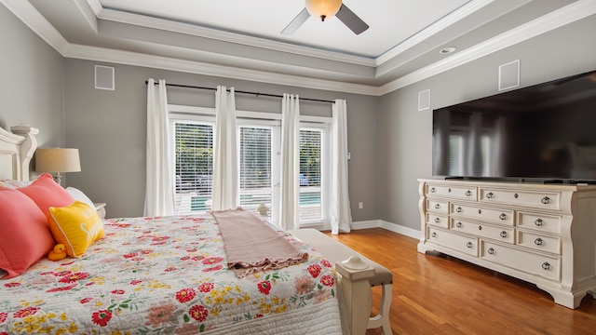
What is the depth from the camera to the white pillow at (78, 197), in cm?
239.7
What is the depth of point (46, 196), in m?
1.789
